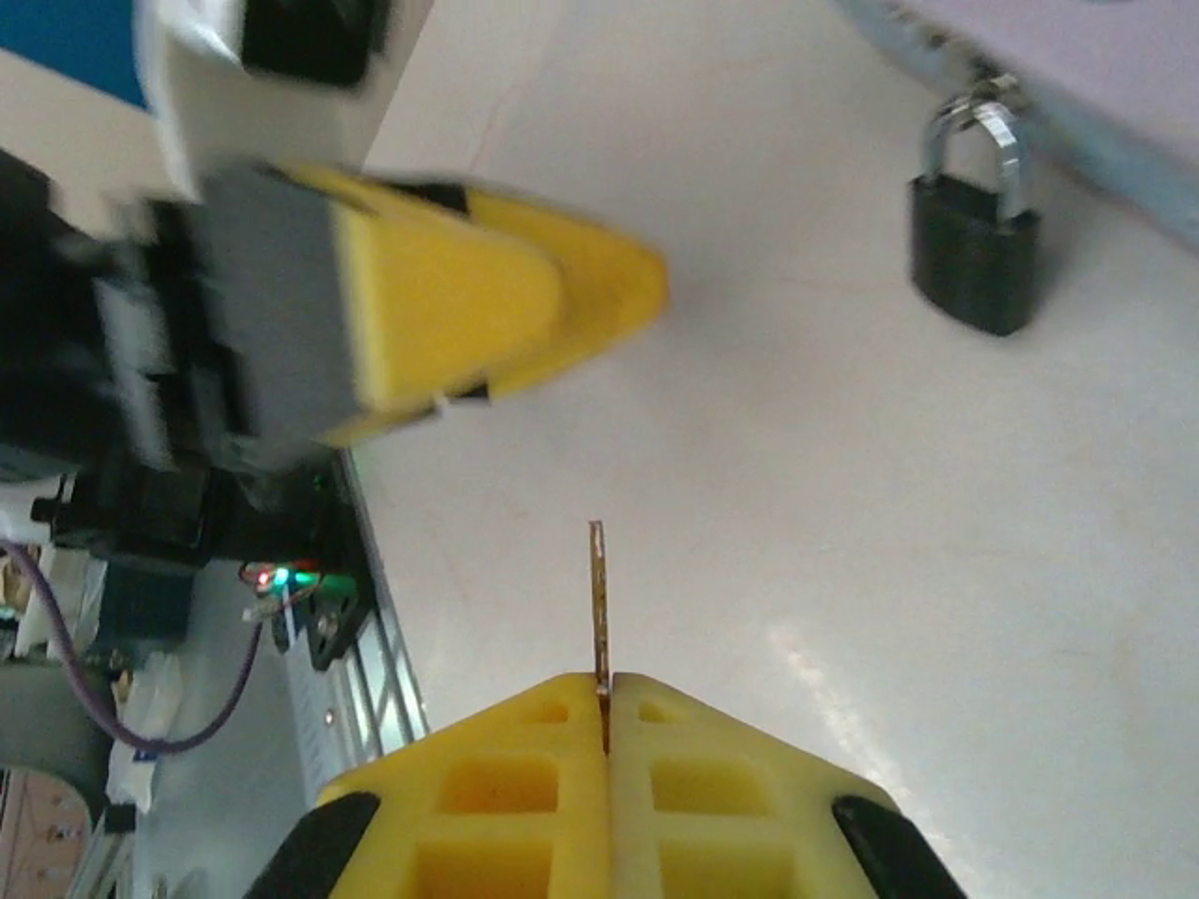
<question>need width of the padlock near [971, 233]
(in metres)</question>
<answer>0.027 m</answer>
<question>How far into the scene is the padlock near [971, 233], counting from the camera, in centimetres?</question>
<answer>15.5 cm</answer>
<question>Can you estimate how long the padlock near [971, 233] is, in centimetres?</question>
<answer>4.9 cm</answer>
